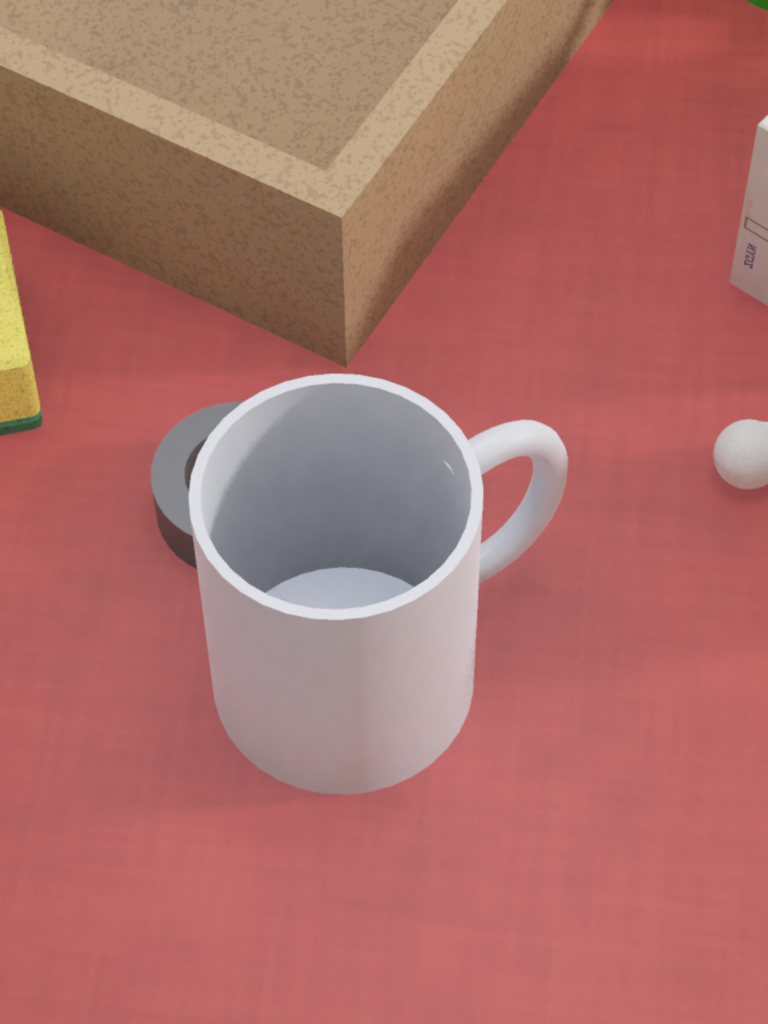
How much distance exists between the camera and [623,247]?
2.694 ft

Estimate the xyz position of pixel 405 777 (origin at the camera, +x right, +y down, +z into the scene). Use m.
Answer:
(0.006, 0.077, 0.713)

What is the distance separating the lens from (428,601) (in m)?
0.637

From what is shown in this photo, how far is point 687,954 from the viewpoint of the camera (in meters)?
0.684

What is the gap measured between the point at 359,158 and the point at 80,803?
0.687 ft

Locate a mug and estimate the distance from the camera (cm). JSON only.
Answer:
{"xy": [348, 537], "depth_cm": 73.4}

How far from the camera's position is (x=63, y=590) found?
750mm

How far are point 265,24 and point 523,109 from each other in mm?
101

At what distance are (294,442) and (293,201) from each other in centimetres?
8.9

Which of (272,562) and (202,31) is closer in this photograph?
(272,562)

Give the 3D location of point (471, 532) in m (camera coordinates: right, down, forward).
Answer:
(0.023, 0.005, 0.643)

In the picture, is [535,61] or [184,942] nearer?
[184,942]

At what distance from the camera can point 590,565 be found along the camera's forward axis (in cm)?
75.4

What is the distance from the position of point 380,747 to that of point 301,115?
259 millimetres

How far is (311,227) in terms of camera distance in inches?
29.30

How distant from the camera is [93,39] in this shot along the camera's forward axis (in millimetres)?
870

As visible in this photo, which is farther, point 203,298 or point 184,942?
point 203,298

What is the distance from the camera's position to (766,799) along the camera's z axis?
2.330 feet
